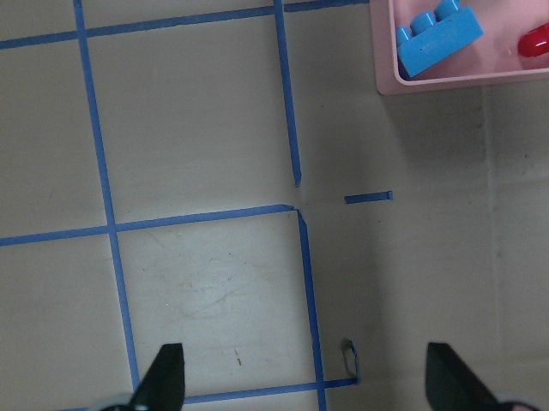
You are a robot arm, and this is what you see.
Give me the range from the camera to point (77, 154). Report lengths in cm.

It's 49.5 cm away.

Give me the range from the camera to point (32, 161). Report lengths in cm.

It's 49.5 cm away.

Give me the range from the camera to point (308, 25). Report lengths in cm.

It's 48.1 cm away.

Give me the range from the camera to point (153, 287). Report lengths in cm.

It's 51.1 cm away.

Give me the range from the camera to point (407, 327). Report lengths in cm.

It's 51.6 cm away.

